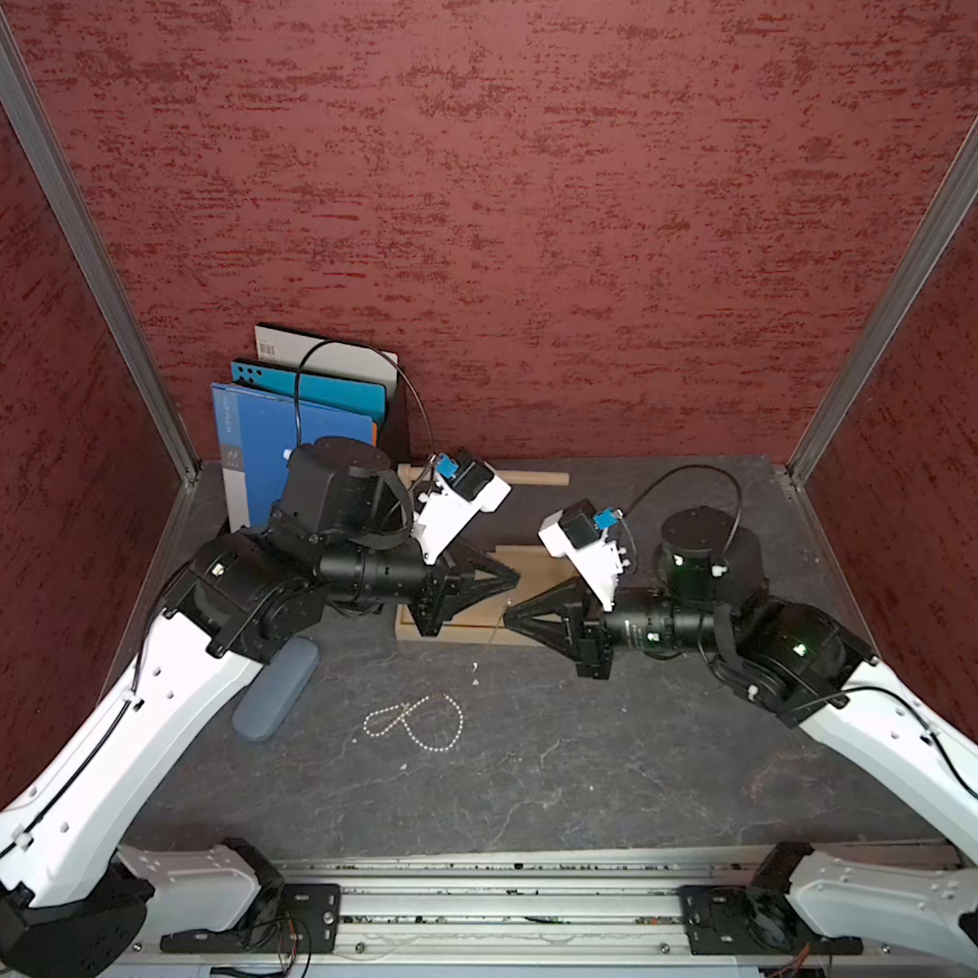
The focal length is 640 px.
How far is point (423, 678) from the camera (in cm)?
95.7
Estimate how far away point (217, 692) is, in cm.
42.0
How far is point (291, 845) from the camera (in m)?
0.810
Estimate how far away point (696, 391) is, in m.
1.139
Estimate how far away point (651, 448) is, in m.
1.246
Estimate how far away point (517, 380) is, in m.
1.113
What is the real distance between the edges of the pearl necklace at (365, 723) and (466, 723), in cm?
14.5
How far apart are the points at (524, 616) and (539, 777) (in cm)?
37.1
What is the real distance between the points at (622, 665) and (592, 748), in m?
0.143
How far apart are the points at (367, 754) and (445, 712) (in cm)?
12.3
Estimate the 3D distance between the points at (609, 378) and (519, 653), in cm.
50.0
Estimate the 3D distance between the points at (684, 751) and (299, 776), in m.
0.530
